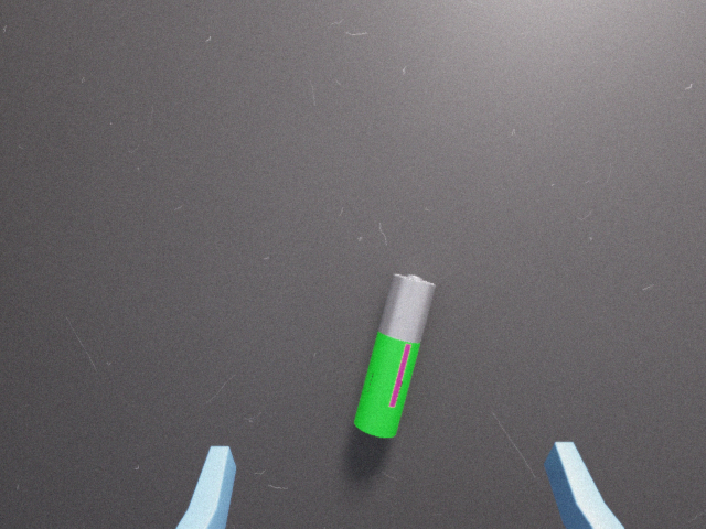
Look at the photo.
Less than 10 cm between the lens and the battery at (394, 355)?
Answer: no
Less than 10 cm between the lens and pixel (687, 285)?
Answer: no
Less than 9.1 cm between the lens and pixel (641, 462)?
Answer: no
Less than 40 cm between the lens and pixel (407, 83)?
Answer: yes
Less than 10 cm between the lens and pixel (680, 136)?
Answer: no
